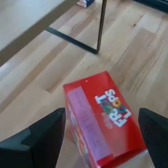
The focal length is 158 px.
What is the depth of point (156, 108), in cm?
25.3
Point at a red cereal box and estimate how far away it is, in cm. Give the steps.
Position in the image: (101, 124)
Endpoints: (78, 80), (122, 163)
Size in the image = √((122 - 78)² + (163 - 80)²) = 94 px
Actual size ≈ 6.9 cm
Depth = focal length · actual size / size in the image = 158 · 6.9 / 94 = 11.6 cm
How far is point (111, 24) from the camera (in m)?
0.356
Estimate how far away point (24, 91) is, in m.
0.258
